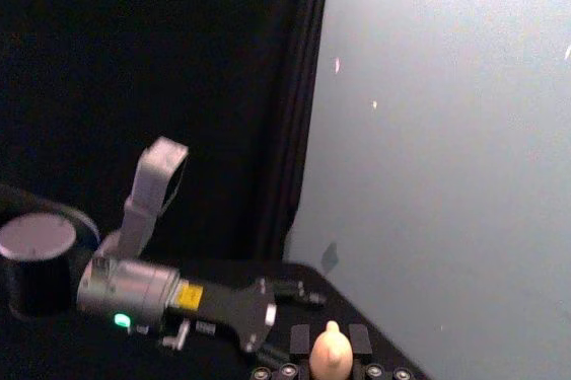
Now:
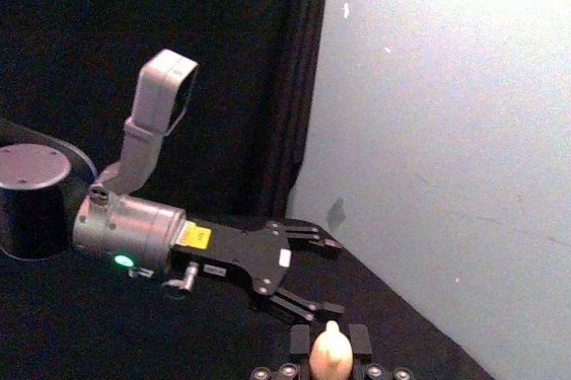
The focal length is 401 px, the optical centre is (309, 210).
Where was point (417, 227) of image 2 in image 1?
[403, 274]
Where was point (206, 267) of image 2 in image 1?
[198, 324]
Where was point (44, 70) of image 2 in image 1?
[55, 124]
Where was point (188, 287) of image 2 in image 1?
[180, 346]
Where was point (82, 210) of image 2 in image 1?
[85, 275]
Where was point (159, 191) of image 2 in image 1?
[160, 234]
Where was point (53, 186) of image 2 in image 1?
[60, 256]
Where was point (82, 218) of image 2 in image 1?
[85, 282]
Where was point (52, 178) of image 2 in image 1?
[59, 248]
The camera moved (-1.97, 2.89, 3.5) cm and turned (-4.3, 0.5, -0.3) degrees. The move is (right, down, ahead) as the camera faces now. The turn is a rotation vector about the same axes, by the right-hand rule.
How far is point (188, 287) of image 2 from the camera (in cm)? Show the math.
In image 1: (180, 346)
Lens distortion: small
With the camera's turn undone = (180, 346) rotated by (4.3, -0.5, 0.3) degrees = (178, 313)
Shift in y = 313 - 287 = 26 px
Pixels from centre = 313 - 210 = 103 px
Depth = (focal length × move down - pixels from centre × move ahead) / shift = (401 × 2.89 - 103 × 3.5) / 26 = (1158.89 - 360.5) / 26 = 798.39 / 26 = 30.7 cm
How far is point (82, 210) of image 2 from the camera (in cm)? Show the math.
In image 1: (85, 275)
Lens distortion: small
With the camera's turn undone = (85, 275) rotated by (4.3, -0.5, 0.3) degrees = (82, 243)
Shift in y = 243 - 210 = 33 px
Pixels from centre = 243 - 210 = 33 px
Depth = (focal length × move down - pixels from centre × move ahead) / shift = (401 × 2.89 - 33 × 3.5) / 33 = (1158.89 - 115.5) / 33 = 1043.39 / 33 = 31.6 cm
